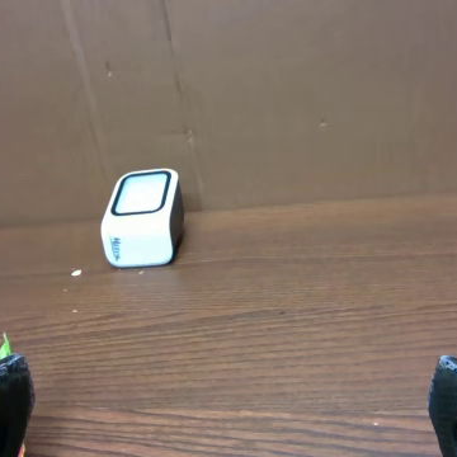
What is the lateral distance, with direction, from the gripper tips to the white barcode scanner @ (144, 220)?
Answer:
It comes to 10.5 centimeters left.
distance camera the white barcode scanner @ (144, 220)
Answer:
I'd estimate 50.2 centimeters.
